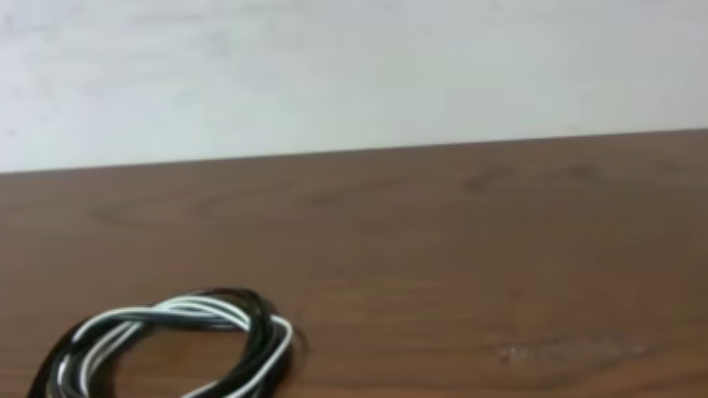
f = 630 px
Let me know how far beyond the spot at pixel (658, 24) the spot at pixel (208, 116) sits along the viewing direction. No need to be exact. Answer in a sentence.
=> That's about 11 cm.
